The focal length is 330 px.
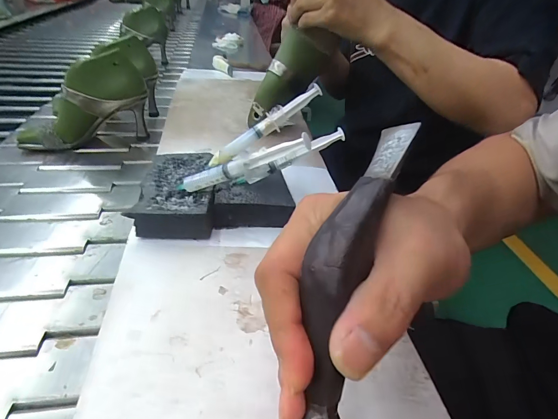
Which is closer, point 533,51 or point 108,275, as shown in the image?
point 108,275

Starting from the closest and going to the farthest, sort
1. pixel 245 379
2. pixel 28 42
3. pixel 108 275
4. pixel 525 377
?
pixel 245 379
pixel 108 275
pixel 525 377
pixel 28 42

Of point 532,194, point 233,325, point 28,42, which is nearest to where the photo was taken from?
point 233,325

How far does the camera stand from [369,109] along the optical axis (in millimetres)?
805

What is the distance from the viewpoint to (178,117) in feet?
2.01

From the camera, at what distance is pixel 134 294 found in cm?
28.9

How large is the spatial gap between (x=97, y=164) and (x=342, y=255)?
1.796 feet

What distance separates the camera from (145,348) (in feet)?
0.83

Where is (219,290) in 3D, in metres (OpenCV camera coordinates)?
(-0.053, 0.073, 0.300)

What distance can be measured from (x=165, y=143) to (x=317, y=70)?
311 millimetres

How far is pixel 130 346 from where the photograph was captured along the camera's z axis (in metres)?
0.25

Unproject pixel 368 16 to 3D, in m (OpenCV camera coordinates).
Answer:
(0.114, -0.247, 0.424)

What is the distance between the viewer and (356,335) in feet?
0.41

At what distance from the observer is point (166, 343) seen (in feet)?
0.84

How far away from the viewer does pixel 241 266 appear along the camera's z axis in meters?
0.32

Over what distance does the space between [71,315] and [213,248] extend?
6.00 inches

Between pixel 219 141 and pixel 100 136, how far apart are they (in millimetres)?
271

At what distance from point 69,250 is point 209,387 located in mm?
271

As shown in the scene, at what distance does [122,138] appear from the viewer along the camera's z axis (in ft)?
2.12

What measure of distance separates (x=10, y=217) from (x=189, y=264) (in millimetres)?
298

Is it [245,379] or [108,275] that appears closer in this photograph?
[245,379]

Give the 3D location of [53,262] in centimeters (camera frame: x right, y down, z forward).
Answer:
(-26.0, 6.1, 38.2)

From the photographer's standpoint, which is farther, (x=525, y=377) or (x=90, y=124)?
(x=90, y=124)
